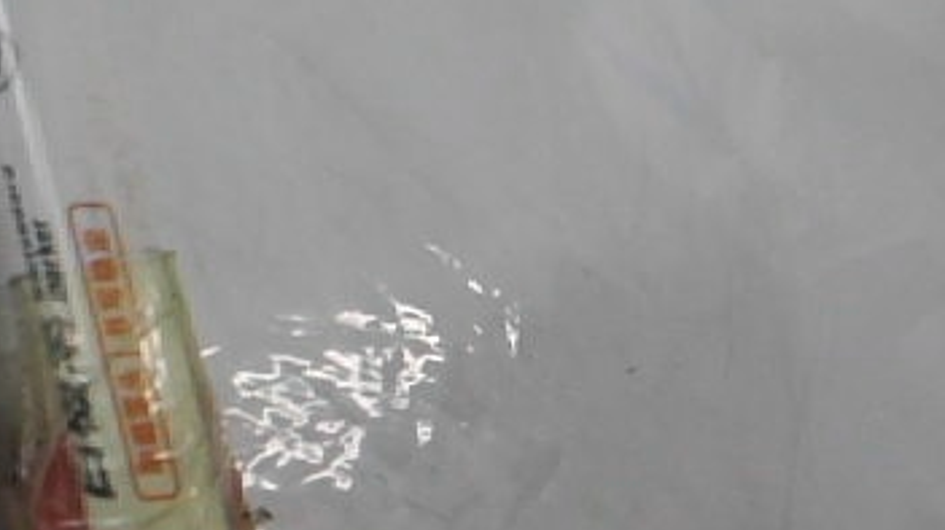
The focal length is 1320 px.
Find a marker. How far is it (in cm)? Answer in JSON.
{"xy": [100, 294], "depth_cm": 14.2}
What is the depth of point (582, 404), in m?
0.22
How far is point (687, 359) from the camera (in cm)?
24.5
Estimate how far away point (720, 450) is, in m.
0.25
